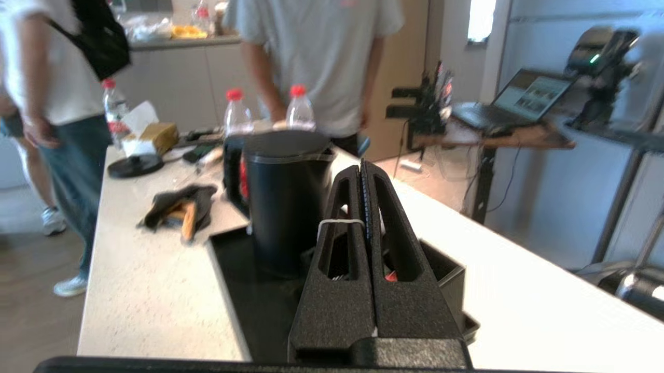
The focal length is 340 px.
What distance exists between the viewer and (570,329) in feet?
1.23

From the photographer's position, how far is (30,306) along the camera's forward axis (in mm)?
1631

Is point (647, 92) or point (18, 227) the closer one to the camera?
point (647, 92)

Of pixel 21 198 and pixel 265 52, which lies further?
pixel 21 198

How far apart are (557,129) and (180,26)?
2096 mm

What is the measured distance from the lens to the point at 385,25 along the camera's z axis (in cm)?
104.8

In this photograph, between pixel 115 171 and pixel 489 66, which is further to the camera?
pixel 489 66

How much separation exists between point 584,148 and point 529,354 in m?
1.23

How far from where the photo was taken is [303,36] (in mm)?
971

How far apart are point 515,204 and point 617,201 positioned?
0.40m

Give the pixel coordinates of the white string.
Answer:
(340, 220)

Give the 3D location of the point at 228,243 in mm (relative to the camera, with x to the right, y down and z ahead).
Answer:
(-178, 97, 569)

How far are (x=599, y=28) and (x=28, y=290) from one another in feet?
8.74

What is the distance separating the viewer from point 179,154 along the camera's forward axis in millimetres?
973

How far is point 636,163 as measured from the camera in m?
1.15

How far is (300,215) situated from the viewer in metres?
0.45

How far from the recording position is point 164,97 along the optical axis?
1930 mm

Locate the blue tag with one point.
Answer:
(365,201)

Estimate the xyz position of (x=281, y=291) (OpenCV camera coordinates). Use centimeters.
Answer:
(-7.0, 14.5, 45.8)
